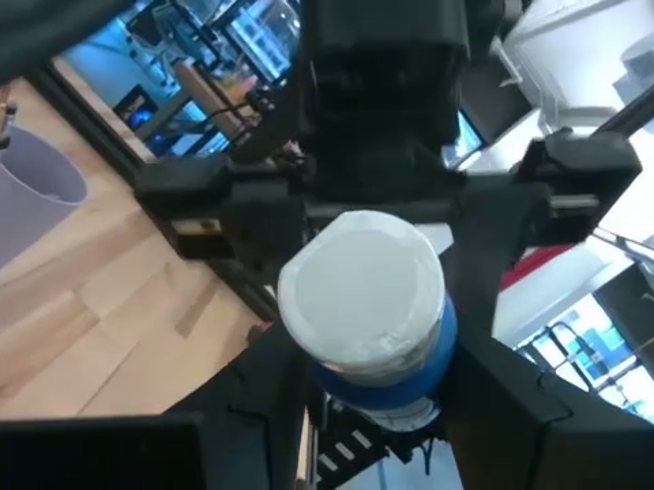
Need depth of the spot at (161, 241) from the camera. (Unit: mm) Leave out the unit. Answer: 682
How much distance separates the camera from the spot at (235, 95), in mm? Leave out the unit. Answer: 2239
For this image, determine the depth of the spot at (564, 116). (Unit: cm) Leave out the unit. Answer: 435.0
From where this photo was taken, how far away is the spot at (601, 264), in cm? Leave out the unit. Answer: 431.4
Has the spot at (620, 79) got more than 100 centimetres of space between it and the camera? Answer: Yes
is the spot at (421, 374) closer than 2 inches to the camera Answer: No
